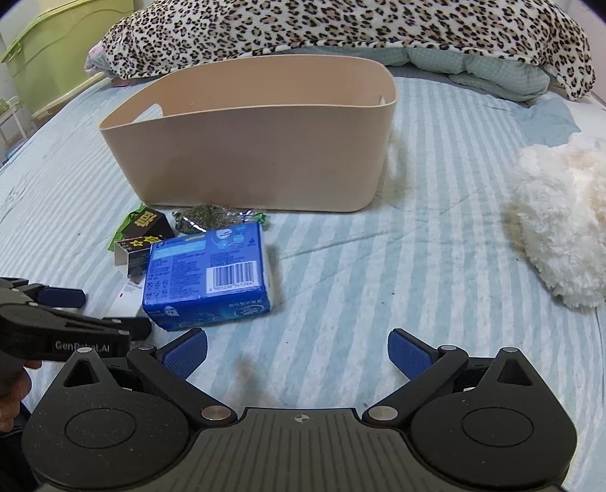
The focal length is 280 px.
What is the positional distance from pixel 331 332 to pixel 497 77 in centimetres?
70.1

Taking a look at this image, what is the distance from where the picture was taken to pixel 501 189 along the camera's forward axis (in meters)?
0.273

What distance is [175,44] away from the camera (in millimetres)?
549

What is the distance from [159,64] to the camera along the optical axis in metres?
0.602

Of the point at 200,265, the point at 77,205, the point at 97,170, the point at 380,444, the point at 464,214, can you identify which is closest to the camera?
the point at 380,444

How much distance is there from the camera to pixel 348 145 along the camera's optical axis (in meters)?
0.201

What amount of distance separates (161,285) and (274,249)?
10.1 cm

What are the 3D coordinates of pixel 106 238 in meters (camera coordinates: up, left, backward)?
(0.032, 0.228, -0.271)

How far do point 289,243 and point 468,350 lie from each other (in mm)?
172

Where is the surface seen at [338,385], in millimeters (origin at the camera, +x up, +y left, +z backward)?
(-79, -23, -174)

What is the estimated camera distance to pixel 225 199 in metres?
0.263

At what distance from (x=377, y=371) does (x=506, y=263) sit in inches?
6.39

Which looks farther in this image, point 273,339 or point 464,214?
point 464,214

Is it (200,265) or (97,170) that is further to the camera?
(97,170)

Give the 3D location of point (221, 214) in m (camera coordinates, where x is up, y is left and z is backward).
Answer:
(0.047, 0.076, -0.251)

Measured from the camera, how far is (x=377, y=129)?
0.191 m

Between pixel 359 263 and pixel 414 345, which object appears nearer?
pixel 414 345

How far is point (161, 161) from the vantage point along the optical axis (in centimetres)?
22.8

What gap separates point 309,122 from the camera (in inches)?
7.29

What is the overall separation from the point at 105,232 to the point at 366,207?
0.300 m

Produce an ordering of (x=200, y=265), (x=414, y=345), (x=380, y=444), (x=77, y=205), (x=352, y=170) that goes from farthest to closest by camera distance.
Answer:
(x=77, y=205)
(x=352, y=170)
(x=200, y=265)
(x=414, y=345)
(x=380, y=444)

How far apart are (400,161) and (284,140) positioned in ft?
0.571

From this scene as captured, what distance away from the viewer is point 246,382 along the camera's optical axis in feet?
0.585
